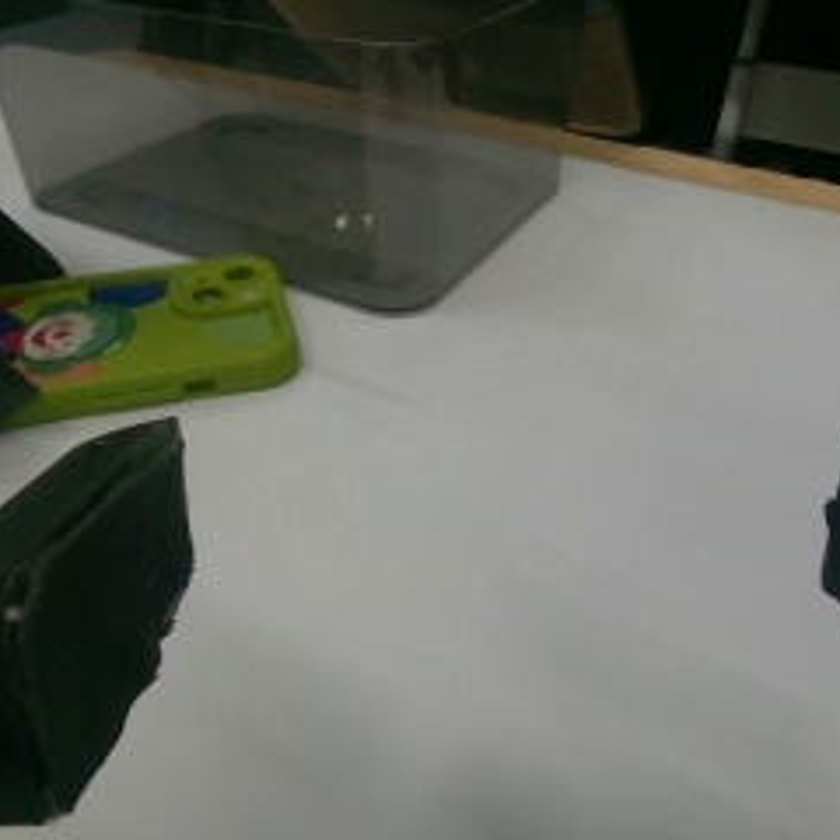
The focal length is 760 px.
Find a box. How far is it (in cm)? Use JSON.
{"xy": [292, 131], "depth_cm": 26.6}
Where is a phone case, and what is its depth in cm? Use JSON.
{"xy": [148, 337], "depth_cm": 26.1}
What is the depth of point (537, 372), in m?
0.267
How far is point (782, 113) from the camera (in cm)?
150.3
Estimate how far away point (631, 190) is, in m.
0.394
